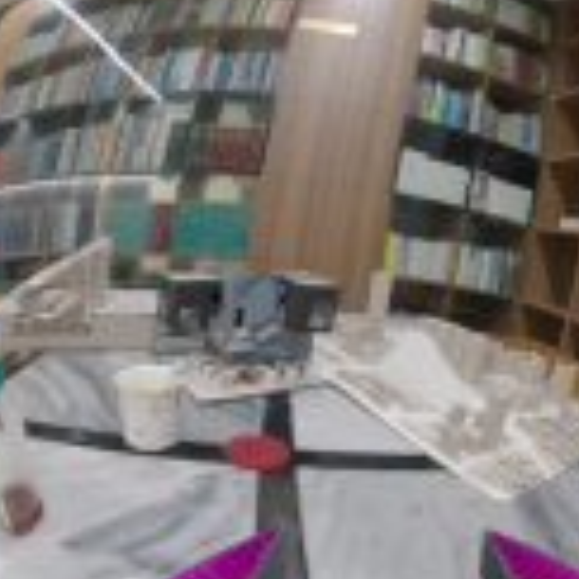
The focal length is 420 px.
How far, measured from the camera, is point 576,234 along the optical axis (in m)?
1.936

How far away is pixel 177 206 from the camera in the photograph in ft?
7.581

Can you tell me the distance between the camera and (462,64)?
85.82 inches

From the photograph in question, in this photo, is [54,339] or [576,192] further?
[576,192]

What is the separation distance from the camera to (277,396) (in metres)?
0.734

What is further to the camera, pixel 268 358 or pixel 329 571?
pixel 268 358

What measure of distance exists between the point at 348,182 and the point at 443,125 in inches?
27.86

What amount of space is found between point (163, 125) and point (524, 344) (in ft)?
8.048

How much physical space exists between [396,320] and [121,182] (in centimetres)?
184.8

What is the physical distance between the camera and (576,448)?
0.556m

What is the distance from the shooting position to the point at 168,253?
237.8 cm

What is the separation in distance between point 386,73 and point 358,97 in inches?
9.56

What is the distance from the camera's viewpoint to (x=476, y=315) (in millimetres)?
2804

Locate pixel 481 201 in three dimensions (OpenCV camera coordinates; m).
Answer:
(1.132, -0.585, 2.326)

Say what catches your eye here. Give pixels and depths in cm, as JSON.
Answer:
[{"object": "pale table", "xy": [401, 538], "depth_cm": 36.3}, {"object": "white cup", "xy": [154, 405], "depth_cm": 49.0}]

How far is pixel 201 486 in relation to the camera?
0.441 meters

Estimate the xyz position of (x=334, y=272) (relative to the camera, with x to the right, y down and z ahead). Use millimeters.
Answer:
(252, -98, 2368)

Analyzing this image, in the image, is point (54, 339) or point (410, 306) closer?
point (54, 339)
